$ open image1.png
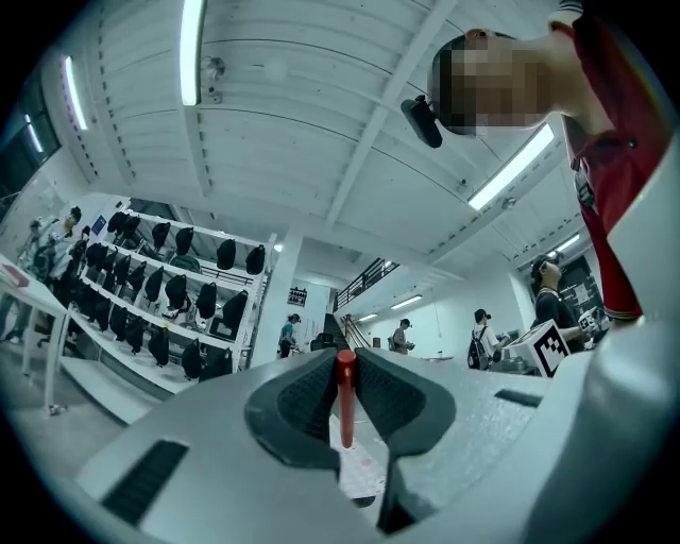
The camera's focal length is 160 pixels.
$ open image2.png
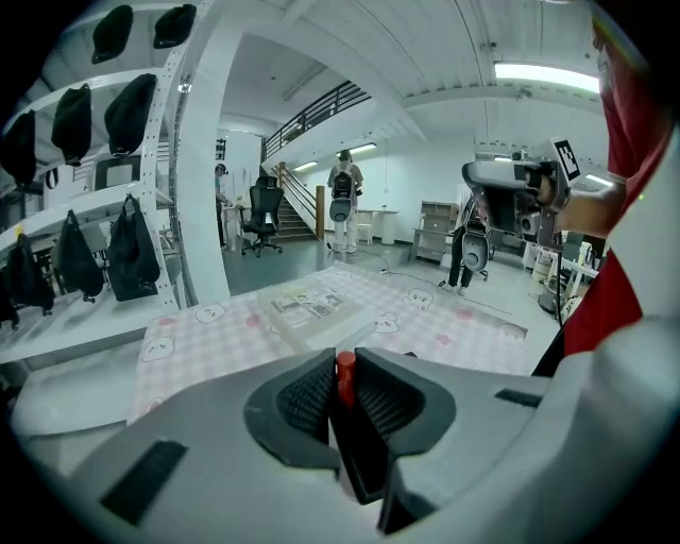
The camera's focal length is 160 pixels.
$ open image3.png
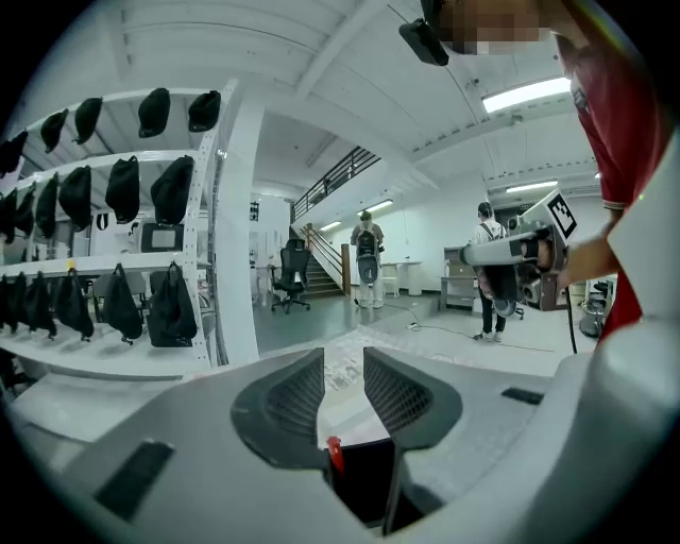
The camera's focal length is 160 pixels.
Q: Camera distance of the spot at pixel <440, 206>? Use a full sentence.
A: In this image, the depth of the spot at pixel <440, 206> is roughly 10.3 ft.
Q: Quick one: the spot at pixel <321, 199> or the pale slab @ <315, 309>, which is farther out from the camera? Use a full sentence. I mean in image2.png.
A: Of the two, the pale slab @ <315, 309> and the spot at pixel <321, 199>, the farther is the spot at pixel <321, 199>.
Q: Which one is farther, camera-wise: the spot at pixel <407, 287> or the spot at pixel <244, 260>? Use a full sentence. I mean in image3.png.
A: As for the spot at pixel <407, 287> and the spot at pixel <244, 260>, the farther away is the spot at pixel <407, 287>.
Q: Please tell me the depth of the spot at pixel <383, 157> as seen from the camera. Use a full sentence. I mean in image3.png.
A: The spot at pixel <383, 157> has a depth from the camera of 7.0 ft.
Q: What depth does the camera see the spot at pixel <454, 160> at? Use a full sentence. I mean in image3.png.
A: In camera coordinates, the spot at pixel <454, 160> has a depth of 7.5 ft.
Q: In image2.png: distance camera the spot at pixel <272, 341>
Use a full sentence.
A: Looking through the camera, the spot at pixel <272, 341> is about 1.0 ft away.
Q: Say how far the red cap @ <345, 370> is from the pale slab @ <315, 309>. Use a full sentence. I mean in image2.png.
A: The vector from the red cap @ <345, 370> to the pale slab @ <315, 309> has a length of 0.9 ft.
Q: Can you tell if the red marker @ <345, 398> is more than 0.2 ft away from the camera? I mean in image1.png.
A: Yes.
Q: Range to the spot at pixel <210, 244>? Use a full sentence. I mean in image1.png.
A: Relative to the camera, the spot at pixel <210, 244> sits at a depth of 4.5 ft.
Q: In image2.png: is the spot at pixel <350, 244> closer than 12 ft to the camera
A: Yes.
